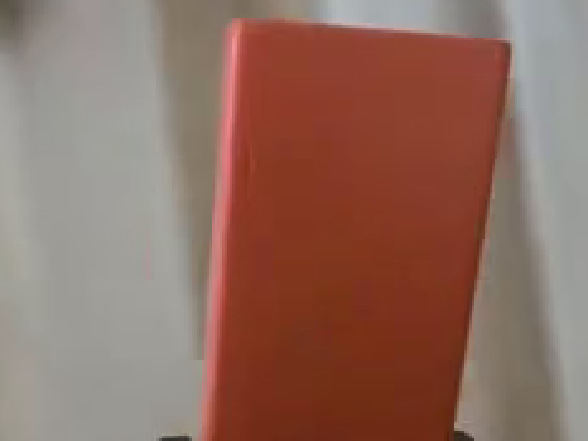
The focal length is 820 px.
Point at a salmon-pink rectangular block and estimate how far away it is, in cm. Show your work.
Location: (364, 107)
Edges: (213, 281), (469, 305)
Size in the image = sqrt((469 - 213)^2 + (305 - 281)^2) = 257 px
Actual size: about 2.8 cm
Depth = focal length * actual size / size in the image = 820 * 2.8 / 257 = 8.9 cm
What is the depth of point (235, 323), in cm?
9.1
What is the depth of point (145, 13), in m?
0.214
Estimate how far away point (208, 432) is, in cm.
9.3
